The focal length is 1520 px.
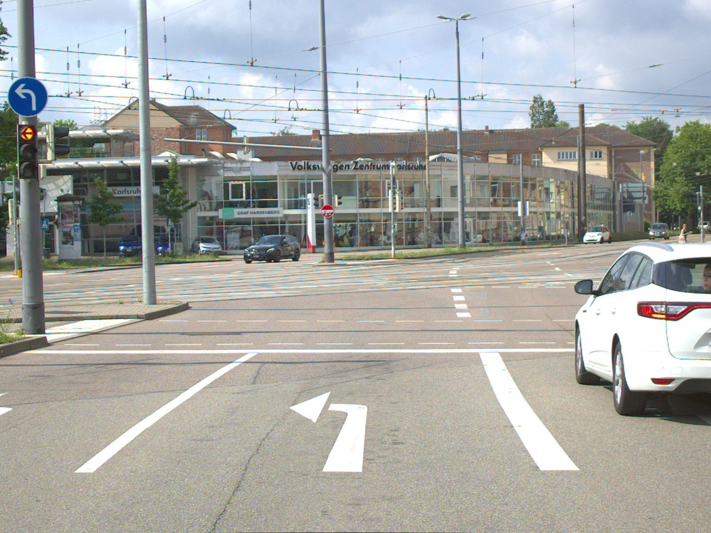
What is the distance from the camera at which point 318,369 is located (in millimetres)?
17166

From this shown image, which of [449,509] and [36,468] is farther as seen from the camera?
[36,468]

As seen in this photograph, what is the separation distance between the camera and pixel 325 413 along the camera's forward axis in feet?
42.0

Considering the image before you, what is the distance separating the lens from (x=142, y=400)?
13.9 meters

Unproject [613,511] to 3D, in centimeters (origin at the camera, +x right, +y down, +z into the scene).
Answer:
(140, 133, 831)

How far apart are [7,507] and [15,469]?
57.2 inches

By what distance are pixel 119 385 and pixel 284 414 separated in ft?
9.65

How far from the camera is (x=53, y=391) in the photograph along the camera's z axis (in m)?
14.3

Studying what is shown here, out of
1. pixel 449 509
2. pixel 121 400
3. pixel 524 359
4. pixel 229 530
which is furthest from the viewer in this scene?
pixel 524 359

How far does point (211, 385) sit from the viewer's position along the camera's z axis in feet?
49.7

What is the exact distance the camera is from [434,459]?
10.2 meters

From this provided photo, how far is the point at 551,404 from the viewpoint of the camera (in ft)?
44.8

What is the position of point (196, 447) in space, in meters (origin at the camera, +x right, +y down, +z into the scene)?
(-1.12, 1.27, 10.78)

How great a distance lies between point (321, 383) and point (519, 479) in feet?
19.8

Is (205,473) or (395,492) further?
(205,473)

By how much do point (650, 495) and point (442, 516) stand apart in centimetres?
144

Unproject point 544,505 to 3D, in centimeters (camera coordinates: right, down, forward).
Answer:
(106, 134, 858)

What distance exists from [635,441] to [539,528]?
11.4 ft

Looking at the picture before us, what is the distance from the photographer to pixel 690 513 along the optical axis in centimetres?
837

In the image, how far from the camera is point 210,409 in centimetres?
1302

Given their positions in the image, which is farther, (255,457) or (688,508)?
(255,457)

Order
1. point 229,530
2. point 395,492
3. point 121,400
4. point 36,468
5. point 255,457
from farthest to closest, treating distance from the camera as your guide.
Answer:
1. point 121,400
2. point 255,457
3. point 36,468
4. point 395,492
5. point 229,530

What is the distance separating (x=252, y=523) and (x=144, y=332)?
15.7m
